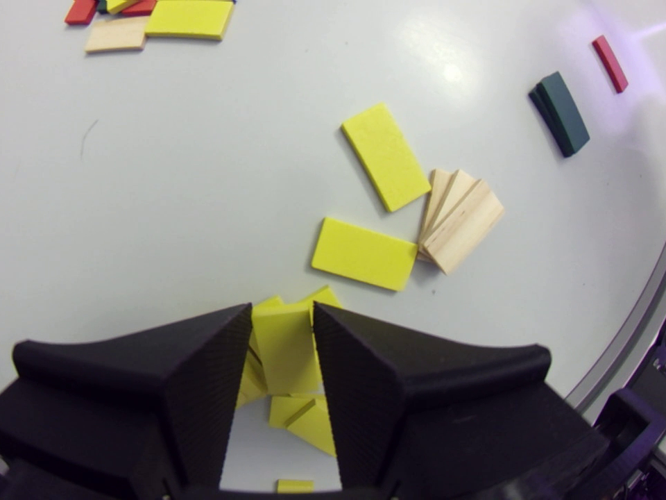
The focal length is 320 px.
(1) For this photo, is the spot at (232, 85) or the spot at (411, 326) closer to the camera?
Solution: The spot at (232, 85).
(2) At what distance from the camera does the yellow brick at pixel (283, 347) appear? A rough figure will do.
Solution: About 133 millimetres.
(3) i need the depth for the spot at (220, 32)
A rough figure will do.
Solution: About 110 millimetres.
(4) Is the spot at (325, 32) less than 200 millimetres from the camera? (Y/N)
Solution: Y.
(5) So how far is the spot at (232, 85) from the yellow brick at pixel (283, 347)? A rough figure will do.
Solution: About 118 millimetres.
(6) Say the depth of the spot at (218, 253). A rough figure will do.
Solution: About 129 millimetres.
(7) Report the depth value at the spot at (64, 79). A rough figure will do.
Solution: About 107 millimetres.
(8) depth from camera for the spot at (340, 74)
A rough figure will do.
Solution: About 123 millimetres.
